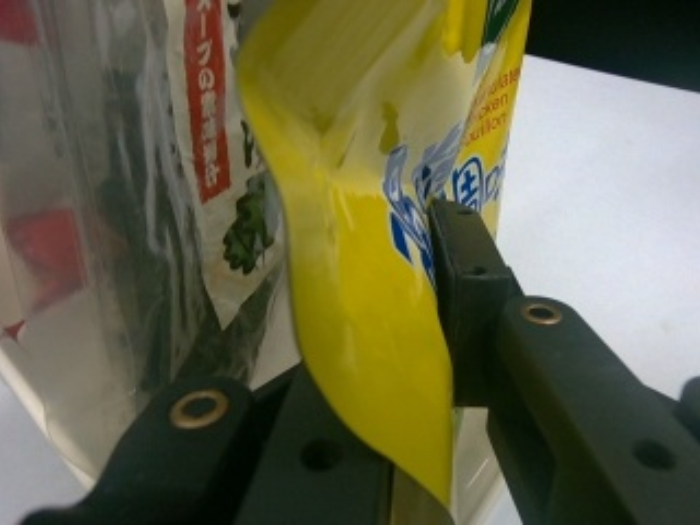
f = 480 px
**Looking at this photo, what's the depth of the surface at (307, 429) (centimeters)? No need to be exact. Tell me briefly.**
The surface at (307, 429) lies at roughly 6 centimeters from the camera.

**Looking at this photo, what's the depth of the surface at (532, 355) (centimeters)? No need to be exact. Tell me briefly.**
The surface at (532, 355) lies at roughly 7 centimeters from the camera.

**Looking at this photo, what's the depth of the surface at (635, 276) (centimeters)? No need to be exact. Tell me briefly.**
The surface at (635, 276) lies at roughly 29 centimeters from the camera.

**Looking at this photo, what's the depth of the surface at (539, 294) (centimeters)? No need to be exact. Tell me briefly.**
The surface at (539, 294) lies at roughly 28 centimeters from the camera.

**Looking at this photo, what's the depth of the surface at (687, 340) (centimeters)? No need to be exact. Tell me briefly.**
The surface at (687, 340) lies at roughly 25 centimeters from the camera.

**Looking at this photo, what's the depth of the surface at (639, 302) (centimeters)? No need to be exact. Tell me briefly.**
The surface at (639, 302) lies at roughly 27 centimeters from the camera.

